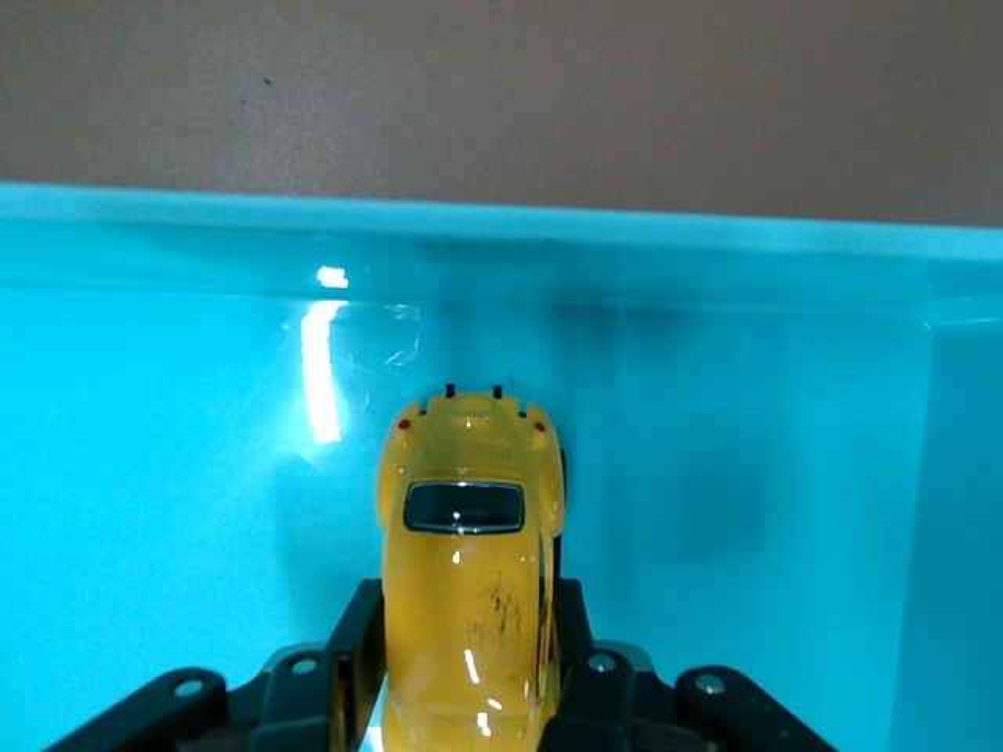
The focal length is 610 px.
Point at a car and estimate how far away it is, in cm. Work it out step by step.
Position in the image: (472, 466)
Edge pixels: (383, 569), (555, 569)
Size in the image = 555 - 383 = 172 px
Real size ≈ 4.0 cm
Depth = focal length * real size / size in the image = 610 * 4.0 / 172 = 14.2 cm
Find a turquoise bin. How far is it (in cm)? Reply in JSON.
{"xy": [771, 392], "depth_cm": 18.0}
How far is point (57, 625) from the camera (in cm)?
17.5
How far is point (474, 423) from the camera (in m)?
0.145
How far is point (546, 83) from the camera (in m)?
0.167
